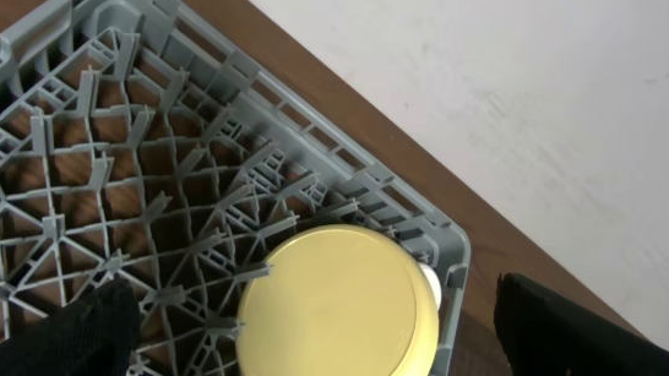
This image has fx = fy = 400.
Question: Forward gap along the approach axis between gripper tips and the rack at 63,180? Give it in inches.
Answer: 9.6 inches.

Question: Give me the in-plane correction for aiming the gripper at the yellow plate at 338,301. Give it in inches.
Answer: Right 0.9 inches, down 7.6 inches.

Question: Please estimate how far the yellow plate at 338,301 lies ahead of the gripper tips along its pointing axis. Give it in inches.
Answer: 7.2 inches.

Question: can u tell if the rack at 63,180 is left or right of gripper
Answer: Left.

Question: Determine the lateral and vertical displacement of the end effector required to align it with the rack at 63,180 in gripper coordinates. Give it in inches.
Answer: Left 9.0 inches, down 4.2 inches.

